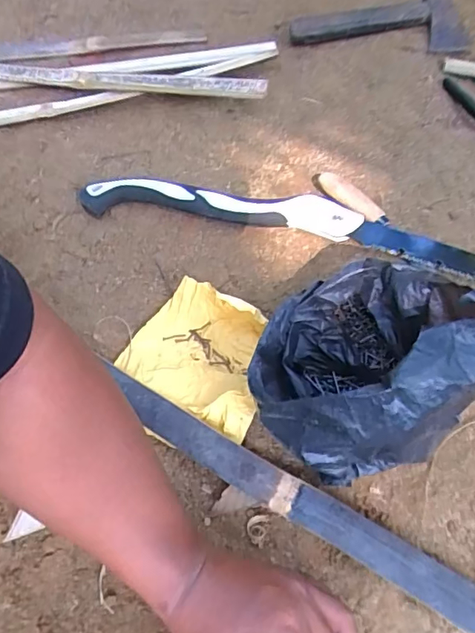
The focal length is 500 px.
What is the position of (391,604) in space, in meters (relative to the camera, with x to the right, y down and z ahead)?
(0.113, 0.212, 0.366)

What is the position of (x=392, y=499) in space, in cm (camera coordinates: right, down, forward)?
(12.8, 15.1, 41.2)

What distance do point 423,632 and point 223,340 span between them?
0.29 m

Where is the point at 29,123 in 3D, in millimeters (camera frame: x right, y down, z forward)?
(-301, -279, 729)

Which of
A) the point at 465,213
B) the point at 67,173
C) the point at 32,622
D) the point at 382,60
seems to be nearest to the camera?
the point at 32,622

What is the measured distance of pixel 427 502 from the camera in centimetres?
40.7

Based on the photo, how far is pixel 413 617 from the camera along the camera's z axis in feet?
1.17

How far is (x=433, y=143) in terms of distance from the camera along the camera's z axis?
25.06 inches

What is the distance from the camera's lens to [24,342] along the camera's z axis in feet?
0.77

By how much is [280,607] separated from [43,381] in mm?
207

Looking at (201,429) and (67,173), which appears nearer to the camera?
(201,429)

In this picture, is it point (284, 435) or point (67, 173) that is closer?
point (284, 435)

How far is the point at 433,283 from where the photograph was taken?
388 millimetres

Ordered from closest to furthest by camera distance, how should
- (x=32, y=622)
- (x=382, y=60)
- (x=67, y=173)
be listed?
(x=32, y=622)
(x=67, y=173)
(x=382, y=60)

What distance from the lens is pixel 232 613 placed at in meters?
0.31

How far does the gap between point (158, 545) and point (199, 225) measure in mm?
379

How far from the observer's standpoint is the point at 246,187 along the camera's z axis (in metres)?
0.63

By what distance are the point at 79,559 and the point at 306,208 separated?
406 millimetres

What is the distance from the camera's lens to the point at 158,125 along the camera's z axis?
709 millimetres

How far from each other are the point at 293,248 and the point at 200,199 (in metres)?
0.12

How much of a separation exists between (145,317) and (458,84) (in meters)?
0.56

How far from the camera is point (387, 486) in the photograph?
1.370ft
